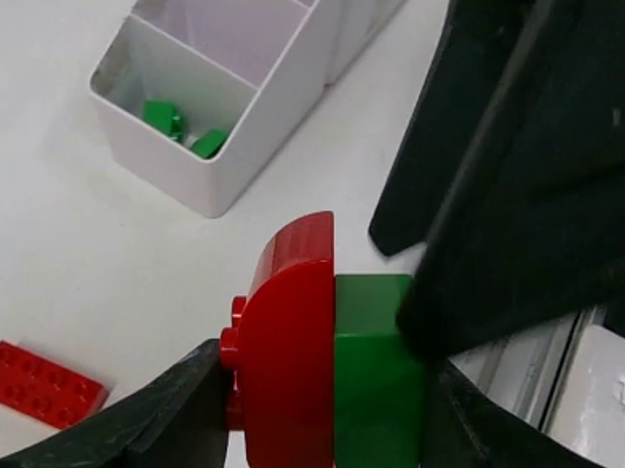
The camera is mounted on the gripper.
the depth at the point at (288,15)? Give it in centimeters. About 38.4 centimeters.
The point at (597,190) is how far from the camera? Give it in centimeters. About 10.3 centimeters from the camera.
At what distance from the camera does the point at (291,432) appear? Give it in centimeters. Approximately 13.4 centimeters.
